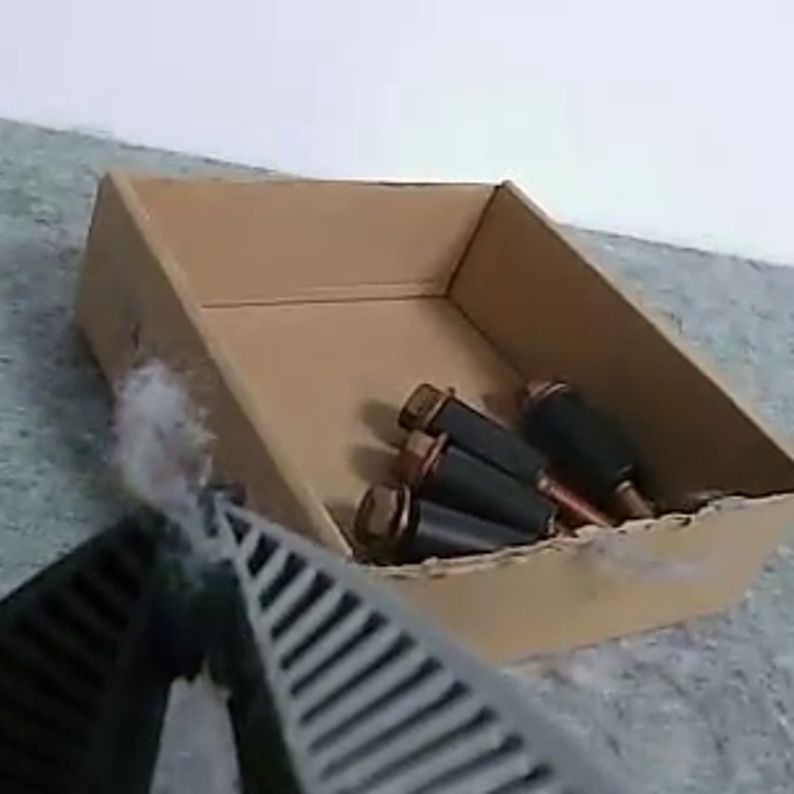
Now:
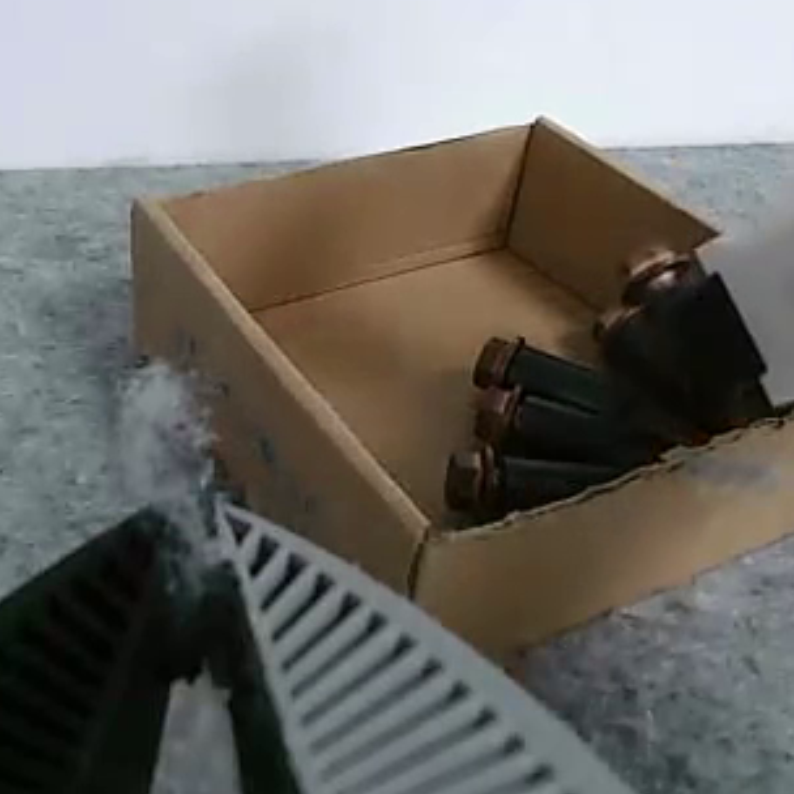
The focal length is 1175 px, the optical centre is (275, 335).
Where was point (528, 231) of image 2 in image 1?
[473, 286]
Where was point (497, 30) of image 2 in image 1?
[477, 86]
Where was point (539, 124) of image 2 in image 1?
[504, 187]
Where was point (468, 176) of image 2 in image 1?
[429, 222]
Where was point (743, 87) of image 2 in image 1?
[689, 193]
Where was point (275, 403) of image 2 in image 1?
[215, 405]
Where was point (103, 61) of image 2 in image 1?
[90, 26]
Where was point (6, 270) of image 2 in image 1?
out of view
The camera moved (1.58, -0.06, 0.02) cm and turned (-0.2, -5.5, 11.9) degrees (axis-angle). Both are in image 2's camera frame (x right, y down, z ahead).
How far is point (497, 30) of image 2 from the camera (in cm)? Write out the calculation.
In image 1: (477, 86)
Lens distortion: small
Without the rotation = (477, 86) rotated by (0.2, 5.5, -11.9) degrees = (537, 28)
Parallax in x = 537 − 497 = 40 px
Pixels from centre = 537 − 275 = 262 px
Depth = (focal length × move right − pixels from centre × move ahead) ÷ parallax = (1175 × 1.58 − 262 × 0.02) ÷ 40 = (1856.5 − 5.24) ÷ 40 = 1851.26 ÷ 40 = 46.3 cm
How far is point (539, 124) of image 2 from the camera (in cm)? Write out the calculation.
In image 1: (504, 187)
Lens distortion: small
Without the rotation = (504, 187) rotated by (0.2, 5.5, -11.9) degrees = (586, 123)
Parallax in x = 586 − 539 = 47 px
Pixels from centre = 586 − 275 = 311 px
Depth = (focal length × move right − pixels from centre × move ahead) ÷ parallax = (1175 × 1.58 − 311 × 0.02) ÷ 47 = (1856.5 − 6.22) ÷ 47 = 1850.28 ÷ 47 = 39.4 cm
